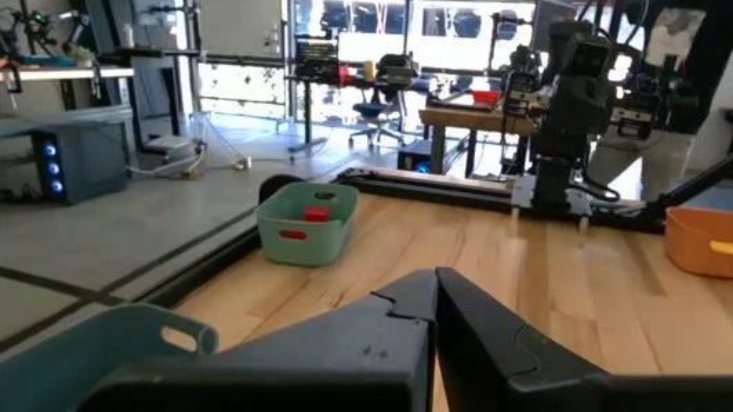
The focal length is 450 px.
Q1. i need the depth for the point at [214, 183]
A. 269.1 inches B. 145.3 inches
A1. B. 145.3 inches

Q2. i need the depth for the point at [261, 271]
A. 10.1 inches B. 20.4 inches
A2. B. 20.4 inches

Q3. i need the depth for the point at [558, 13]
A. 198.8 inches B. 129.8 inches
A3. B. 129.8 inches

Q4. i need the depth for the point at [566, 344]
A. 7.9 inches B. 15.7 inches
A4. B. 15.7 inches

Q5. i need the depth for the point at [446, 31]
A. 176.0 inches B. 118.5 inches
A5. A. 176.0 inches

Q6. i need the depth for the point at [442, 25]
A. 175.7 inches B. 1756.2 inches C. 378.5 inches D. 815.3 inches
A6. A. 175.7 inches

